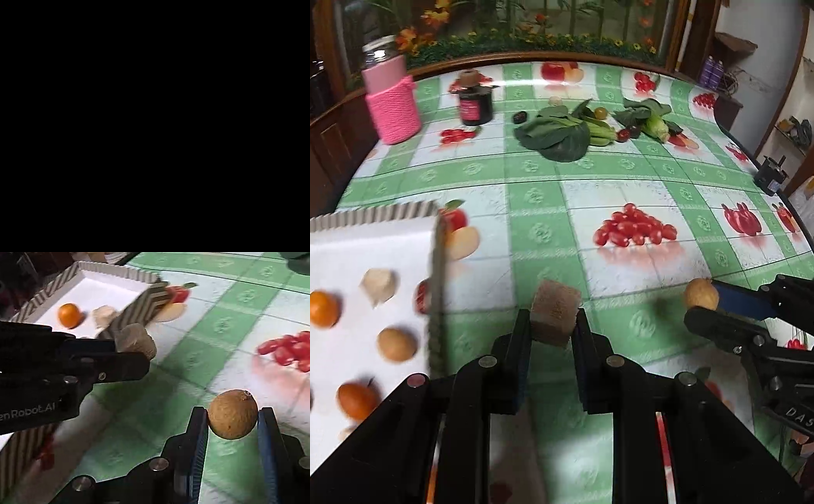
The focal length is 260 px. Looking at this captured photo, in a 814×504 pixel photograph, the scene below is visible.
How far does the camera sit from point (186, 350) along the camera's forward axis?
239mm

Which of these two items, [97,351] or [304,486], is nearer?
[304,486]

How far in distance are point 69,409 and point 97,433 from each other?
115 millimetres

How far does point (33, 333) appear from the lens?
6.66 inches

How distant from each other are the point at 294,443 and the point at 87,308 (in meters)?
0.34

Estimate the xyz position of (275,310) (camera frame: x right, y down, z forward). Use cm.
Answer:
(11.3, -6.4, 22.1)

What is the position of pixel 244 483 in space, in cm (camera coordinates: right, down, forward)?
(5.1, 6.7, 14.5)

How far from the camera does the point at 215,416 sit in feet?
0.36

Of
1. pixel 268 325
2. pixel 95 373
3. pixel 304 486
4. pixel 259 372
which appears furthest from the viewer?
pixel 268 325

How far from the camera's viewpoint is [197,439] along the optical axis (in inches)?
3.79

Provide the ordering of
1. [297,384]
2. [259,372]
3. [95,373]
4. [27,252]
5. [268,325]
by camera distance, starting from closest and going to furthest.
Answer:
[95,373] < [297,384] < [259,372] < [268,325] < [27,252]

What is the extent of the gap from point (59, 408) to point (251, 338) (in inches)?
6.71

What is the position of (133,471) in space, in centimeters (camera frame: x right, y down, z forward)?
(-0.9, 3.1, 8.3)

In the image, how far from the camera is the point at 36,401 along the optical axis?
10.1 centimetres

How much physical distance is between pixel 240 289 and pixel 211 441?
0.581ft

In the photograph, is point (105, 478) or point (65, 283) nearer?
point (105, 478)

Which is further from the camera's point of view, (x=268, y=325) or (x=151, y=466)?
(x=268, y=325)

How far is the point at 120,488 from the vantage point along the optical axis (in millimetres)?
82

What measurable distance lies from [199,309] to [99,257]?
226.8 centimetres

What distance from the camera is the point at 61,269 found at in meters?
3.48

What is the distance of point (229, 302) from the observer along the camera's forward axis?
0.842ft

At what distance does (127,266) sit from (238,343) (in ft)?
0.98

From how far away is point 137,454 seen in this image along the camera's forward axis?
192 millimetres
